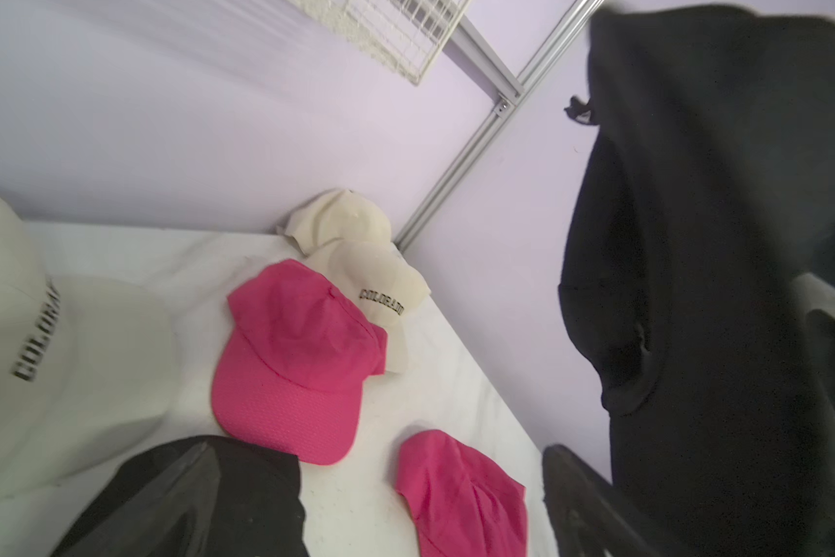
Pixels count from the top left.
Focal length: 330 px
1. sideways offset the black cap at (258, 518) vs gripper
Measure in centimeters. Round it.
9 centimeters left
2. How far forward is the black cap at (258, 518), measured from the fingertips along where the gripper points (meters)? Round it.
0.07 meters
